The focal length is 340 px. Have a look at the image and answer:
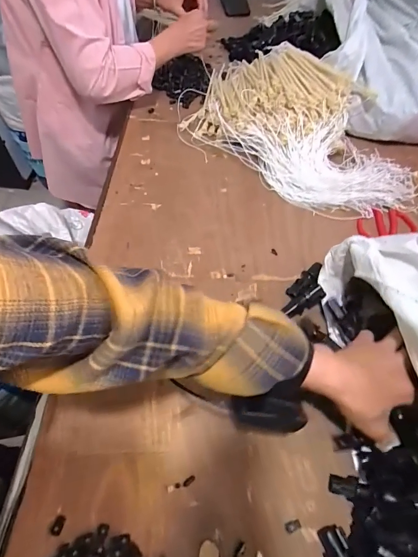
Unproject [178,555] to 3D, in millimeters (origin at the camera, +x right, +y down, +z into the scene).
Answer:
(-28, 261, 328)

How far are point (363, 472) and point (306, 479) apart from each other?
0.061 metres

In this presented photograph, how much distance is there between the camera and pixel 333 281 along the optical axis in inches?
18.91

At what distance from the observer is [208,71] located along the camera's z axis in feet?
2.801

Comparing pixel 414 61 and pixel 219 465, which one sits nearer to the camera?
pixel 219 465

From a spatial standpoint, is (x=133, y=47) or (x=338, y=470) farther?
(x=133, y=47)

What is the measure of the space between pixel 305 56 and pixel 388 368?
0.676m

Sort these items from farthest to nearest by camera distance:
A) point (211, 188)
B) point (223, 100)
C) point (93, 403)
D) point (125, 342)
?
point (223, 100) → point (211, 188) → point (93, 403) → point (125, 342)

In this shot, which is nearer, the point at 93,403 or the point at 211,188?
the point at 93,403

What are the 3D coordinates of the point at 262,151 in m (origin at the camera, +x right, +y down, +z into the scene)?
(0.098, -0.236, 0.628)

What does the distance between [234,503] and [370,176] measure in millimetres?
537

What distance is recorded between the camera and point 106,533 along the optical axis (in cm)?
33.2

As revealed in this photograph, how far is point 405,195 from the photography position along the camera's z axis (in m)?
0.597

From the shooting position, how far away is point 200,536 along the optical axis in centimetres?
33.8

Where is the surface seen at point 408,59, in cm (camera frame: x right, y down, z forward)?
(37.9, -41.6, 63.7)

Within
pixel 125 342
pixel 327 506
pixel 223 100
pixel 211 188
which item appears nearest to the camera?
pixel 125 342

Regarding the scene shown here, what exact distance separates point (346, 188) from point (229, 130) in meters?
0.244

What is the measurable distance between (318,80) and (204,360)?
60.1cm

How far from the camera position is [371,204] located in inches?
22.99

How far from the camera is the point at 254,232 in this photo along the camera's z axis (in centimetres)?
56.0

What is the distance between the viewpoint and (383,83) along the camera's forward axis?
64.1cm

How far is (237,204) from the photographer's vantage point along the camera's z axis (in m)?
0.602

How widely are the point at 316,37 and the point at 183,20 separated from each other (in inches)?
12.63
